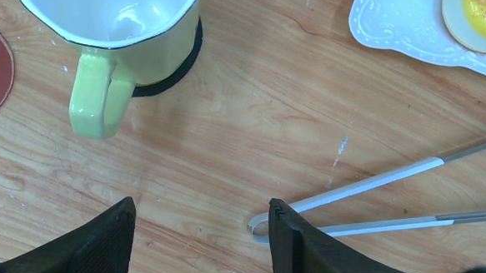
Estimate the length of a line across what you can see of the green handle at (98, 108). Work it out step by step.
Real size ≈ 3.7 cm
Edge pixels: (91, 138), (110, 60)
Size in pixels = sqrt((110 - 91)^2 + (138 - 60)^2) = 80 px
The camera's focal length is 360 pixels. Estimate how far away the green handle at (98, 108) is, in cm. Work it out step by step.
Depth = focal length * real size / size in pixels = 360 * 3.7 / 80 = 16.6 cm
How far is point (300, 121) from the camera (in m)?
0.27
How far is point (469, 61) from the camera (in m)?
0.27
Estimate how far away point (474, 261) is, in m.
0.28
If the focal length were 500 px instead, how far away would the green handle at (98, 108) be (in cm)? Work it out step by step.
Depth = focal length * real size / size in pixels = 500 * 3.7 / 80 = 23.1 cm
